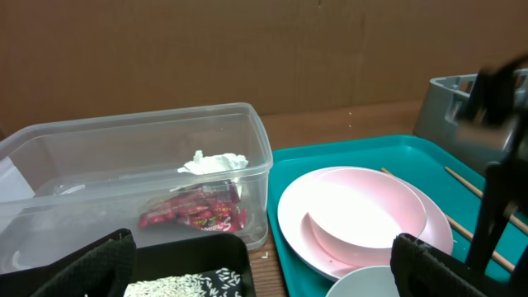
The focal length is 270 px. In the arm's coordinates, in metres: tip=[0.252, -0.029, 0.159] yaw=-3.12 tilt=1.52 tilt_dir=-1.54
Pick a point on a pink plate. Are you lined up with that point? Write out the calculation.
Pink plate: at (294, 219)
Spot straight below the gripper: below the picture
Error right in the picture ≈ 0.030 m
Error up in the picture ≈ 0.165 m
Picture right, in the arm's axes = (cos(yaw), sin(yaw)) = (cos(-3.12), sin(-3.12)) = (-1.000, -0.022)
Picture up, in the arm's axes = (-sin(yaw), cos(yaw)) = (0.022, -1.000)
Move = error right × picture right + error up × picture up = 0.030 × (-1.000, -0.022) + 0.165 × (0.022, -1.000) = (-0.026, -0.166) m
New position = tip + move = (0.252, -0.029) + (-0.026, -0.166) = (0.226, -0.195) m
Distance to move = √((-0.026)² + (-0.166)²) = 0.168 m
Lined up (within 0.02 m)? 0.168 ≥ 0.02, so no
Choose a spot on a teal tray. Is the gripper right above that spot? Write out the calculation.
Teal tray: at (413, 157)
Spot straight below the gripper: below the picture
Error right in the picture ≈ 0.241 m
Error up in the picture ≈ 0.313 m
Picture right, in the arm's axes = (cos(yaw), sin(yaw)) = (cos(-3.12), sin(-3.12)) = (-1.000, -0.022)
Picture up, in the arm's axes = (-sin(yaw), cos(yaw)) = (0.022, -1.000)
Move = error right × picture right + error up × picture up = 0.241 × (-1.000, -0.022) + 0.313 × (0.022, -1.000) = (-0.234, -0.318) m
New position = tip + move = (0.252, -0.029) + (-0.234, -0.318) = (0.018, -0.347) m
Distance to move = √((-0.234)² + (-0.318)²) = 0.395 m
Lined up (within 0.02 m)? 0.395 ≥ 0.02, so no
